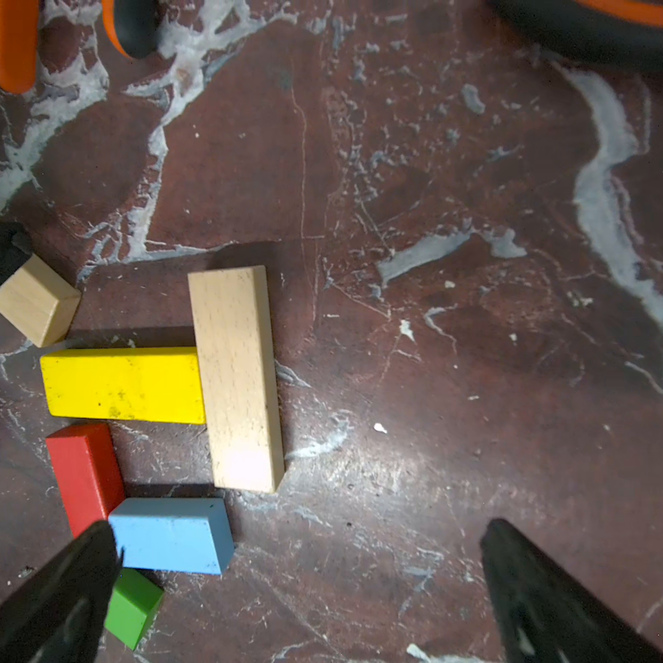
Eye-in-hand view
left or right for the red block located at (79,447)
Left.

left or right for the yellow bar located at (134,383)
Left.

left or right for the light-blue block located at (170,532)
Left.

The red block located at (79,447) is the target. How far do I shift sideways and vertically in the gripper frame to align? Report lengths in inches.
4.4 inches to the left, 1.9 inches down.

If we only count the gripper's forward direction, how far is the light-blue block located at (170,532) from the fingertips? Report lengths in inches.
2.2 inches.

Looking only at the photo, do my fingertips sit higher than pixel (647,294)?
No.

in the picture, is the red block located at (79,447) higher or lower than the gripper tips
Higher.

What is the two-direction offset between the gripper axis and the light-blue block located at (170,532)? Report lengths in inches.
2.4 inches to the left, 3.0 inches down.

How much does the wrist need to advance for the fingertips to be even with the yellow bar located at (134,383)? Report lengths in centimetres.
7.9 centimetres.

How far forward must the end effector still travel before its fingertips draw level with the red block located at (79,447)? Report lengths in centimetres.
8.0 centimetres.

